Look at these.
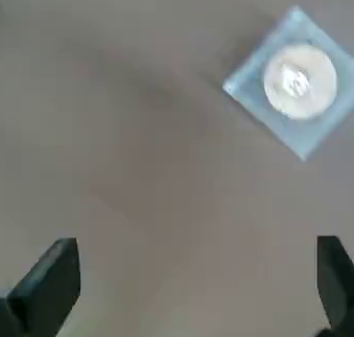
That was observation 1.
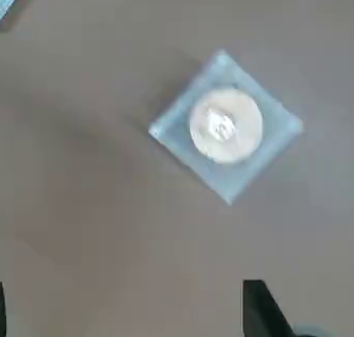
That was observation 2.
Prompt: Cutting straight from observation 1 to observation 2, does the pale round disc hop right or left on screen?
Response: left

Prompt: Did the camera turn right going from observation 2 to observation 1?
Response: no

